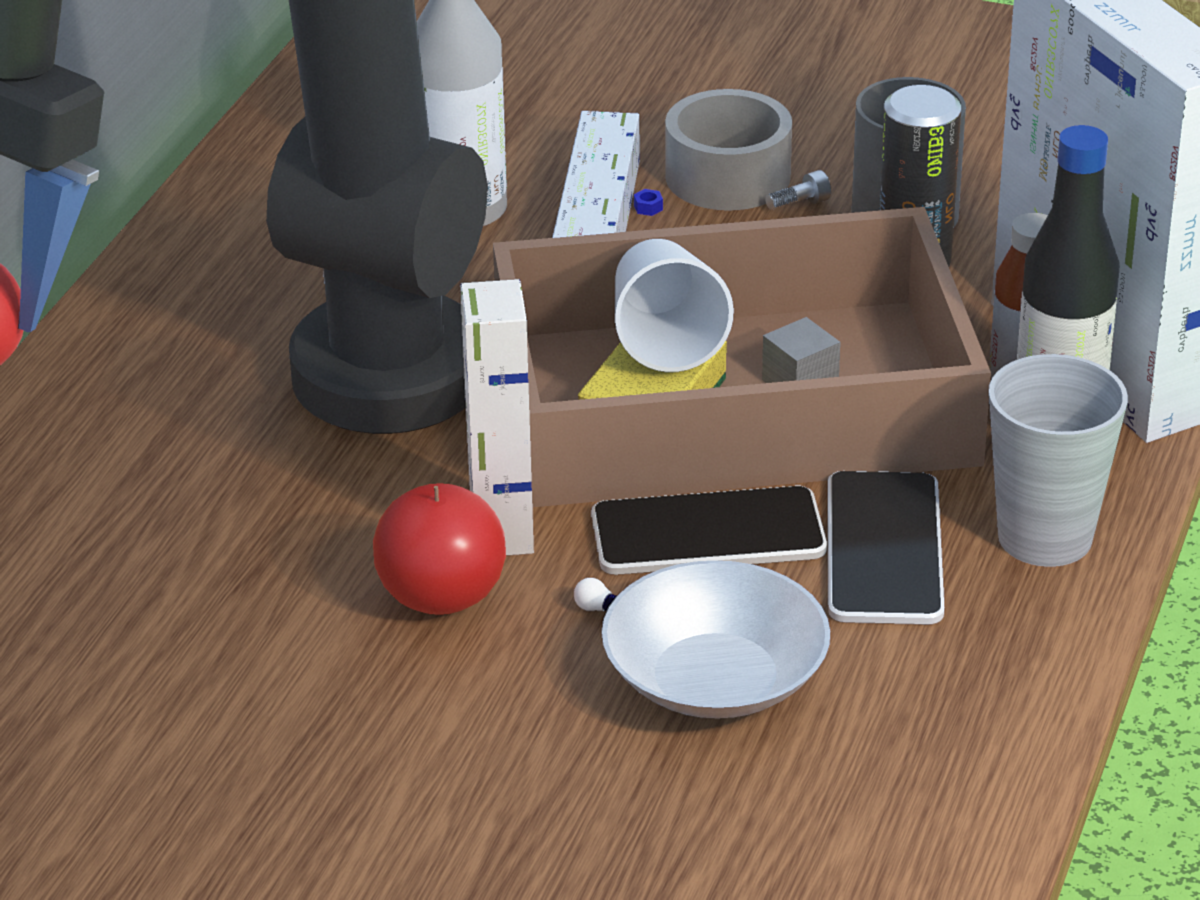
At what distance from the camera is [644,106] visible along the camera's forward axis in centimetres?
245.7

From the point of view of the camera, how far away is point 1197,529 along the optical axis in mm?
3015

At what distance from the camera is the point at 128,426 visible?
83.90 inches

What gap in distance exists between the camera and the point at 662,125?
7.986ft

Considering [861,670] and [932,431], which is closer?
[861,670]

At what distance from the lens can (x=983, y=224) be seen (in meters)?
2.317

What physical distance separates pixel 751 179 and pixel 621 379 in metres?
0.283

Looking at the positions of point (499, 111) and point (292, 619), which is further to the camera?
point (499, 111)

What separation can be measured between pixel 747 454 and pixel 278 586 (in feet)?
1.029

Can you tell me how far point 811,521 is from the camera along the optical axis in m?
2.026

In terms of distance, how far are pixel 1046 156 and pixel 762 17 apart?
511 millimetres

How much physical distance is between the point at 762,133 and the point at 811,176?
7.2 cm

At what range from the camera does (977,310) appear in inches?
87.73

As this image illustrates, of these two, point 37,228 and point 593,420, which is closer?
point 37,228

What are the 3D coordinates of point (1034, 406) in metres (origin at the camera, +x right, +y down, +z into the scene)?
(0.274, -0.027, 2.004)

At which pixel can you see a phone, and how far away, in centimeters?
[884,548], 200.3 centimeters

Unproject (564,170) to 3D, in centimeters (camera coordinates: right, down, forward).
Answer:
(-2.7, -21.0, 238.4)

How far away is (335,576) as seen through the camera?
6.563ft
